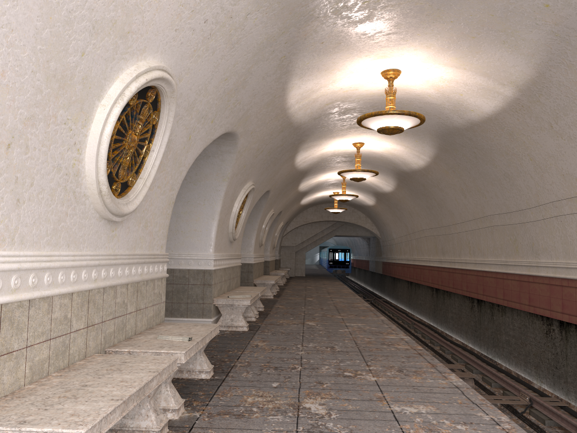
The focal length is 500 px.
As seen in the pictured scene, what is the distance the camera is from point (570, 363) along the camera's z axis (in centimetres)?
787

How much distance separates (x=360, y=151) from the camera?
43.7 ft

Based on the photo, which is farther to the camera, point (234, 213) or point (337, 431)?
point (234, 213)

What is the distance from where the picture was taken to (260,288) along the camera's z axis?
1055 centimetres

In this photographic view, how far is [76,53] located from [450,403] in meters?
3.89

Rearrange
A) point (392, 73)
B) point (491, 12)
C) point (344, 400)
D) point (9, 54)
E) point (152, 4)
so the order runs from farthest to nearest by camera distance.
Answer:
point (392, 73), point (491, 12), point (344, 400), point (152, 4), point (9, 54)

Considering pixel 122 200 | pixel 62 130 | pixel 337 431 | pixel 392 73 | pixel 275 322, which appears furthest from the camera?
pixel 275 322

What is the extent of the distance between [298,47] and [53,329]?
410cm

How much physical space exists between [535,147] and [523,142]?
234 millimetres

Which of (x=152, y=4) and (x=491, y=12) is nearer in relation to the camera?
(x=152, y=4)

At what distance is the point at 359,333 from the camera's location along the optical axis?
8.06 m

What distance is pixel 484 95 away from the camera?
744cm

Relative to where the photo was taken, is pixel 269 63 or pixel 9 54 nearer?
pixel 9 54

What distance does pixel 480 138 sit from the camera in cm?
889

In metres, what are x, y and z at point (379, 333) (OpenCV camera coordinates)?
(1.48, 1.90, 8.11)

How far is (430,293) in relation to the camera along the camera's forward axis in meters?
16.8

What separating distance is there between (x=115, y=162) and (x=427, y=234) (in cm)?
1411

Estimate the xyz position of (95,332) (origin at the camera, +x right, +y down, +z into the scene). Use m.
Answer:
(-1.39, 0.84, 3.59)

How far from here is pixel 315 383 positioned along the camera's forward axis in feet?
16.0

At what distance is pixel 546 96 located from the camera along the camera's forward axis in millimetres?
6479

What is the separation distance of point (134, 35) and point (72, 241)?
1381 millimetres

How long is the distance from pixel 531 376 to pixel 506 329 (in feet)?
4.36

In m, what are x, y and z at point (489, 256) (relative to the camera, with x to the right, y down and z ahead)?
(4.48, 0.89, 11.15)
